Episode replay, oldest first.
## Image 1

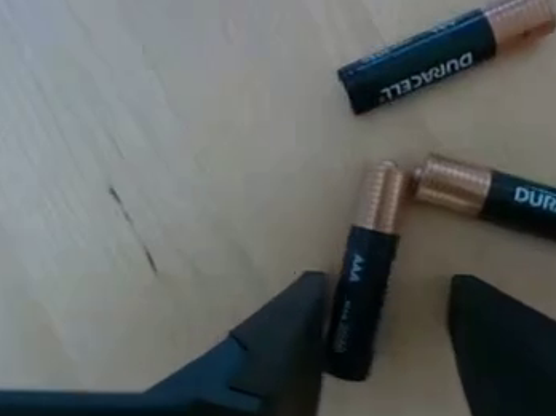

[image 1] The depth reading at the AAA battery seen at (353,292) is 9.8 centimeters.
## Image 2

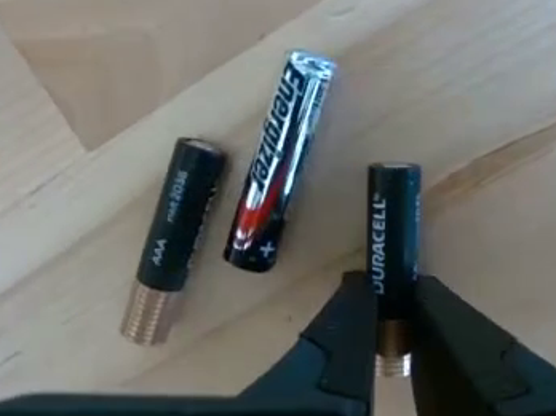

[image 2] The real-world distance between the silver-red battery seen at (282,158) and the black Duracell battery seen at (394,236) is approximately 2.5 centimeters.
